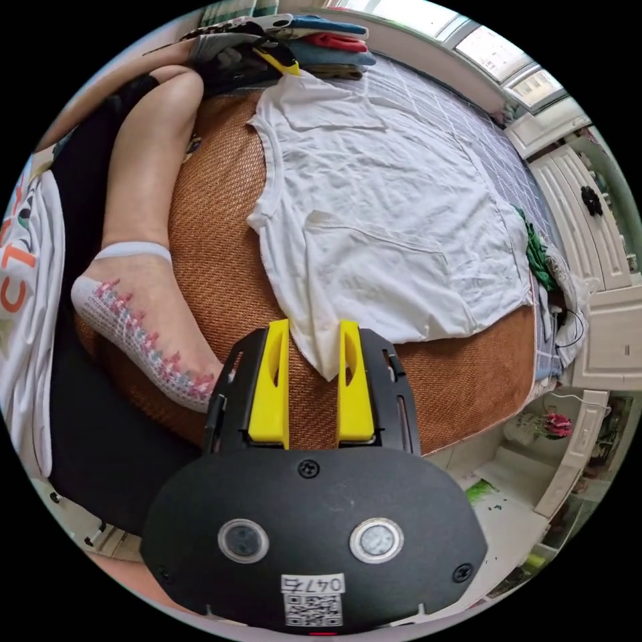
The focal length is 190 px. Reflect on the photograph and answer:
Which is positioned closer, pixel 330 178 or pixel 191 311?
pixel 191 311

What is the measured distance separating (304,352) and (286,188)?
0.25 meters

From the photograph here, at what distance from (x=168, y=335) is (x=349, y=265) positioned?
0.786 ft

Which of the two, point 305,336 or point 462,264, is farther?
point 462,264

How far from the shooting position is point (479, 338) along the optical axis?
346mm

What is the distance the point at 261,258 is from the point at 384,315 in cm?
19.3

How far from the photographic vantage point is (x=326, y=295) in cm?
24.1

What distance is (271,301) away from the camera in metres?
0.24

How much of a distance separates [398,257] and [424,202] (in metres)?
0.18

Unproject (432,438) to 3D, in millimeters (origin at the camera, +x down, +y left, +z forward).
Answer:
(229, -222, 302)

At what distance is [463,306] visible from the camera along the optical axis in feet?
0.95

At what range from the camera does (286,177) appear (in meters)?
0.25

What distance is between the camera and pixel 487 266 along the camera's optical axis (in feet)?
1.21

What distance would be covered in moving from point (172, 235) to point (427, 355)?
0.47 meters

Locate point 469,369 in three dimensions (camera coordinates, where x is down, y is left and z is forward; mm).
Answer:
(97, -326, 335)

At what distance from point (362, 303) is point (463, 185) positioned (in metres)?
0.56

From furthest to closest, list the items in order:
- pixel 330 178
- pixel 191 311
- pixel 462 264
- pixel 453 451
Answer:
1. pixel 453 451
2. pixel 462 264
3. pixel 330 178
4. pixel 191 311

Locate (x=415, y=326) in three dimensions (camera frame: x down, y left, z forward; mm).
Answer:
(1, -147, 277)

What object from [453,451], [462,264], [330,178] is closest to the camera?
[330,178]

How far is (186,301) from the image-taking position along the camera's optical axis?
0.706 ft

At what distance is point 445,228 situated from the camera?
0.33m

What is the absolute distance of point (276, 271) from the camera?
0.748 ft

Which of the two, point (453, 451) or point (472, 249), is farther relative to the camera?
point (453, 451)
